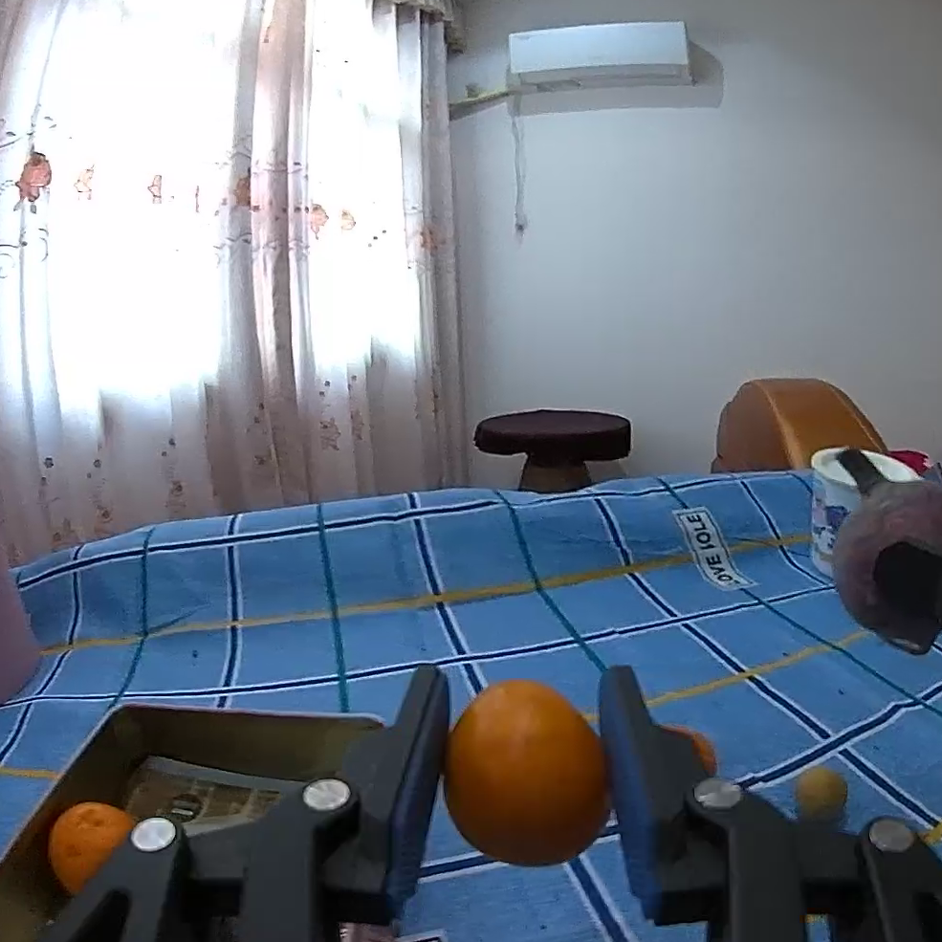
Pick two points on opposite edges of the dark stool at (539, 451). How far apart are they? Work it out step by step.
Real span ≈ 55.2 cm
Opposite edges: (481, 451), (628, 451)
Apparent span = 628 - 481 = 147 px
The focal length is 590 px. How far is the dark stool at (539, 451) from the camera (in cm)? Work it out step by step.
Distance from the camera = focal length × real span / apparent span = 590 × 55.2 / 147 = 221.6 cm
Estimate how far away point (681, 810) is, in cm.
7.6
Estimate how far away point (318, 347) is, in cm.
163.7
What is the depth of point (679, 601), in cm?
43.2
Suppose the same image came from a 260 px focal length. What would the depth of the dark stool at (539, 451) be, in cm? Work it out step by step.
Distance from the camera = focal length × real span / apparent span = 260 × 55.2 / 147 = 97.6 cm
